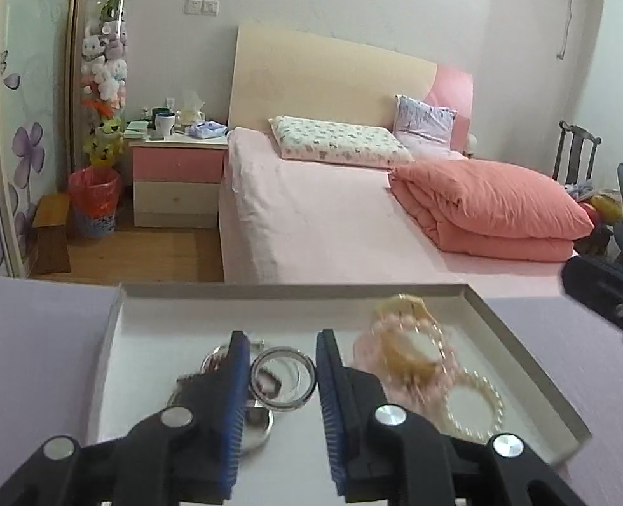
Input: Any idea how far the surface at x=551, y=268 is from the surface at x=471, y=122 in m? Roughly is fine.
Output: 1.5 metres.
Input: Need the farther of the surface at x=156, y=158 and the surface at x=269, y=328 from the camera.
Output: The surface at x=156, y=158.
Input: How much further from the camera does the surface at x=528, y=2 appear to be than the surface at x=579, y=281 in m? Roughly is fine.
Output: 1.9 metres.
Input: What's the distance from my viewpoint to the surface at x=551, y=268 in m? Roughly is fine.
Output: 1.3 metres.
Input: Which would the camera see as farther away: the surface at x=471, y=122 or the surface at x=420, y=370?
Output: The surface at x=471, y=122.
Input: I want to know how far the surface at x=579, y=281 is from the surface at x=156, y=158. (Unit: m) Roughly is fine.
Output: 1.8 metres.
